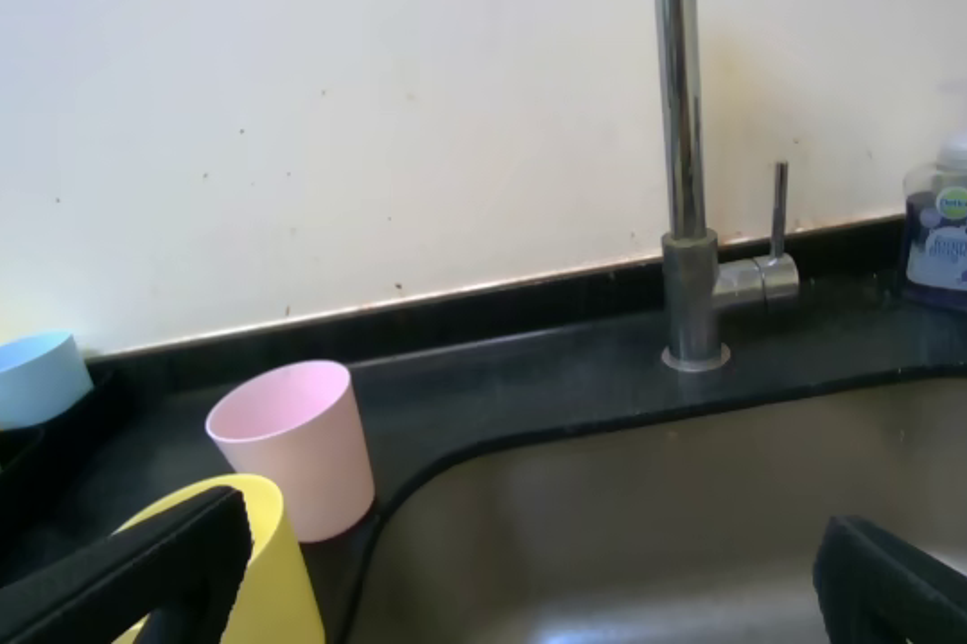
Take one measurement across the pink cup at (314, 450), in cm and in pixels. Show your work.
Physical size ≈ 10.1 cm
Edge pixels: (259, 376), (363, 515)
Size in pixels = √((363 - 259)² + (515 - 376)²) = 174 px
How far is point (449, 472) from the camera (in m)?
0.365
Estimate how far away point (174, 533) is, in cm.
7.9
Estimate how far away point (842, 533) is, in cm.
9.2
